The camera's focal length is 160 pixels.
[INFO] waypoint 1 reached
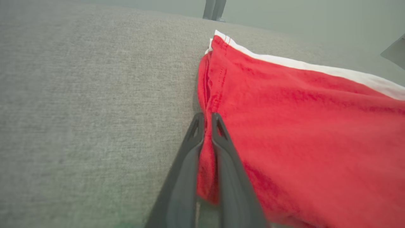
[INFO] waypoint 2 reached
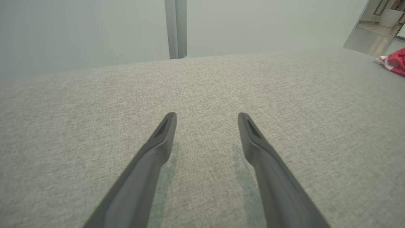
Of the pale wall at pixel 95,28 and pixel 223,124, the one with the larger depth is the pale wall at pixel 95,28.
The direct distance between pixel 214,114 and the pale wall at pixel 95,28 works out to 48.5 centimeters.
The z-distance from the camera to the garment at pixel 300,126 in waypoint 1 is 11.9 centimeters.
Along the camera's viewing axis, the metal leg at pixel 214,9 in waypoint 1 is 50.1 centimeters out.
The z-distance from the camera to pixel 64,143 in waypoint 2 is 11.1 centimeters.
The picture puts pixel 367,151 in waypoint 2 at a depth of 12.0 centimeters.
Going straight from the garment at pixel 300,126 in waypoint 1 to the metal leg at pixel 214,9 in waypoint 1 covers 51.0 centimeters.
